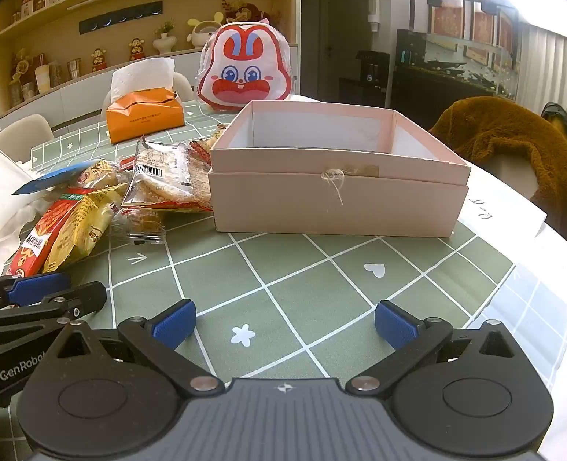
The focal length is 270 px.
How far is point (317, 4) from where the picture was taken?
2281 mm

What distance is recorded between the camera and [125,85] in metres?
0.428

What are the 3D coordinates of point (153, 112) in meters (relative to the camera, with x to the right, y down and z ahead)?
(-0.252, -0.231, 0.452)

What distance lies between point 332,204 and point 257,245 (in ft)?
0.209

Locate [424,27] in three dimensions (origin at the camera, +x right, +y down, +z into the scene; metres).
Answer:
(1.326, -1.938, 1.800)

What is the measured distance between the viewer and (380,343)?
0.138 metres

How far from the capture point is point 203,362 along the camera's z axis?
5.09 inches

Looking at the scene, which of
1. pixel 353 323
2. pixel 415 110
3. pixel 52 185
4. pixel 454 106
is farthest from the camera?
pixel 415 110

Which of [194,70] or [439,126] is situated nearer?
[439,126]

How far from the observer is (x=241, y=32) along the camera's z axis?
47.1 centimetres

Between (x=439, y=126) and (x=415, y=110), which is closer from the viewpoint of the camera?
(x=439, y=126)

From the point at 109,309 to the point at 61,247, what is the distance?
0.229 feet

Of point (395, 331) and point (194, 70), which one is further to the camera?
point (194, 70)

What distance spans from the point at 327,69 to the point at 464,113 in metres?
2.498

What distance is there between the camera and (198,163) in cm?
24.3

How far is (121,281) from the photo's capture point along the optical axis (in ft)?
0.564

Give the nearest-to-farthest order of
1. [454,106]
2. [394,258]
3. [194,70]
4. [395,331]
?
[395,331], [394,258], [454,106], [194,70]

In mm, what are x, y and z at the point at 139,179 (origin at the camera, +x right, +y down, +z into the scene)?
(-115, -41, 195)

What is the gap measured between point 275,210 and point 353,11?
2.812m

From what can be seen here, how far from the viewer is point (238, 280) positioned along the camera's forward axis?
17.7cm

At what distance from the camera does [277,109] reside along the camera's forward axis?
0.339 m

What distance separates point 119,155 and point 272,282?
374 millimetres

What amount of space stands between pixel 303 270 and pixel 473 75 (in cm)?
224.3
